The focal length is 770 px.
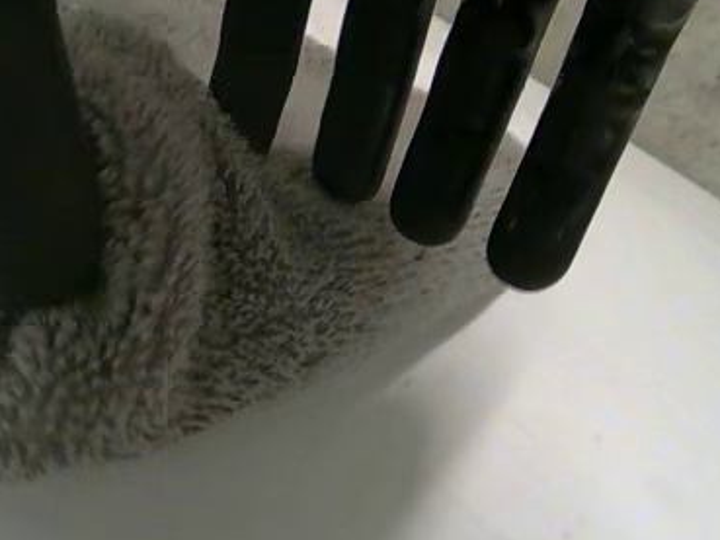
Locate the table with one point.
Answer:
(603, 511)

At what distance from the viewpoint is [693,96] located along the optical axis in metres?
0.63

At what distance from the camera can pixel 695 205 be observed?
569mm

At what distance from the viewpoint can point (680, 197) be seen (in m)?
0.56

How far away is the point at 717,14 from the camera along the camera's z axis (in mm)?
607
